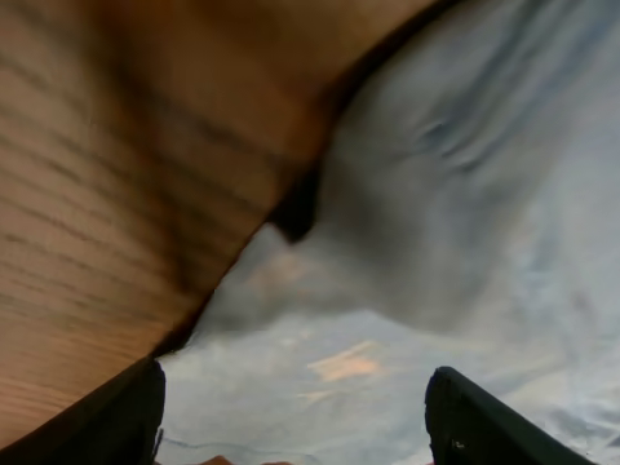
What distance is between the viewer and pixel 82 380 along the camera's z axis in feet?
0.416

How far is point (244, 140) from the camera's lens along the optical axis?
0.077 m

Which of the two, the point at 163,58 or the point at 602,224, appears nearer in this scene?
the point at 163,58

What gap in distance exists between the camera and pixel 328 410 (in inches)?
6.54

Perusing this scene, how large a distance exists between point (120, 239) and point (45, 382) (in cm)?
7.0

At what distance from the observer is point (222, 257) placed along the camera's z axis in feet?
0.319

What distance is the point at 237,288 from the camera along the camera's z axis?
10.6 centimetres

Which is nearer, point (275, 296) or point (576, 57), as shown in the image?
point (576, 57)

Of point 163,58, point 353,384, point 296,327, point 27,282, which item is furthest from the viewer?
point 353,384

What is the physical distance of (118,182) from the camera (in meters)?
0.079

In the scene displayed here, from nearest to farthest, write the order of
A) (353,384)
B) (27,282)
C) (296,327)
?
(27,282)
(296,327)
(353,384)

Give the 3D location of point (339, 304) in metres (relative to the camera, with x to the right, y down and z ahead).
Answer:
(0.008, 0.020, 0.116)

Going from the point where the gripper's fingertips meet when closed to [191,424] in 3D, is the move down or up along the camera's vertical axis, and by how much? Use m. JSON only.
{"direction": "down", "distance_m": 0.040}

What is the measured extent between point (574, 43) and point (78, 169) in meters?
0.090

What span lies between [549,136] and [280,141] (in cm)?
5.4

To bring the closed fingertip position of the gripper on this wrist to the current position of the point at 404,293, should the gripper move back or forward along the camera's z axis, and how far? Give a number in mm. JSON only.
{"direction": "forward", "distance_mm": 22}

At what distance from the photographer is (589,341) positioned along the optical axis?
153 mm

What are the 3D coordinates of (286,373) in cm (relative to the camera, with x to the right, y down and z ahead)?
(-0.8, 4.7, 14.0)

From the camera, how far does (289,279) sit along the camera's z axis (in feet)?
0.349

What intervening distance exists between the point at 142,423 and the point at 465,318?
9.5 cm

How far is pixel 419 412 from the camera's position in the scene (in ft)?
0.587

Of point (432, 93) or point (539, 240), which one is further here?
point (539, 240)

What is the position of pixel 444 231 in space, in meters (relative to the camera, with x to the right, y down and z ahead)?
(0.032, 0.000, 0.101)

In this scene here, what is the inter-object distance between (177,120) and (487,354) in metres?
0.132

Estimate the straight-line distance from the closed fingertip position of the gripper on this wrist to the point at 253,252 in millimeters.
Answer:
31

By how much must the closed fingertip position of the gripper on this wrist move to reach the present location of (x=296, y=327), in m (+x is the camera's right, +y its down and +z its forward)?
(0.000, -0.006, 0.027)
